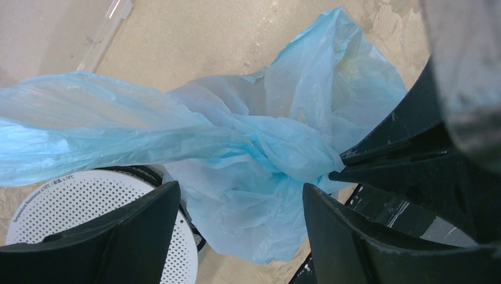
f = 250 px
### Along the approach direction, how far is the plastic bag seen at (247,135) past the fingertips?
3.0 cm

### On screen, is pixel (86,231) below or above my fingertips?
below

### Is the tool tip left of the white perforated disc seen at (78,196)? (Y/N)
N

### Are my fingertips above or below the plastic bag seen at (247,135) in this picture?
below

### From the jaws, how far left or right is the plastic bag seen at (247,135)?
right by 0.4 cm

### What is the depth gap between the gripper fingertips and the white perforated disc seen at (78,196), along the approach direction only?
4.9 cm

